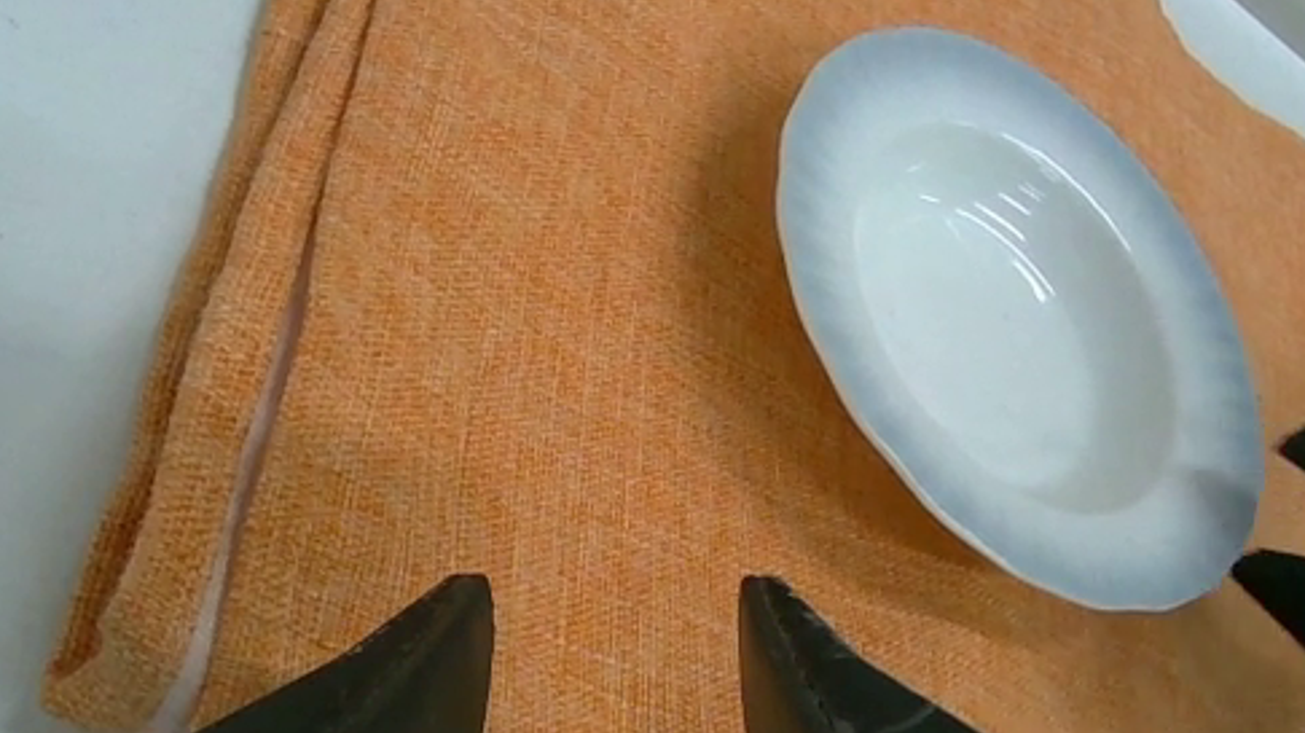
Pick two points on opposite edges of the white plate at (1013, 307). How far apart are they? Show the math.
Physical span ≈ 17.8 cm
Edge pixels: (816, 65), (1224, 574)
Apparent span = sqrt((1224 - 816)^2 + (574 - 65)^2) = 652 px
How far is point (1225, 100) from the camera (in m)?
0.46
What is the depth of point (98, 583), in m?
0.18
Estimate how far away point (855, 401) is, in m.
0.24
